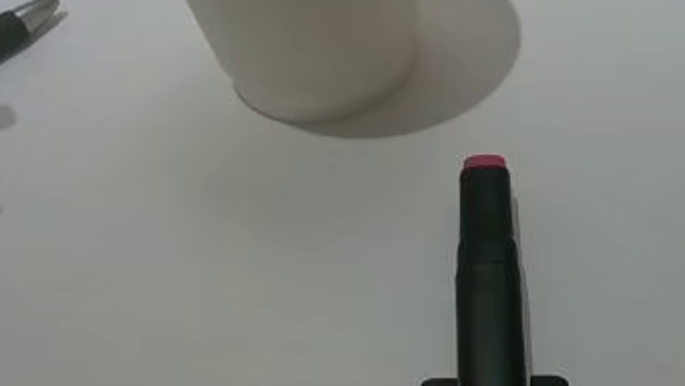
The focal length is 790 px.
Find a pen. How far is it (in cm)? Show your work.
Position in the image: (491, 332)
Endpoints: (459, 360), (526, 357)
Size in the image = sqrt((526 - 459)^2 + (360 - 357)^2) = 67 px
True size: about 1.5 cm
Distance from the camera = focal length * true size / size in the image = 790 * 1.5 / 67 = 17.7 cm
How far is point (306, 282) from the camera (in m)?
0.209
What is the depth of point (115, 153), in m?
0.242
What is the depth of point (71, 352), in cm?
20.0
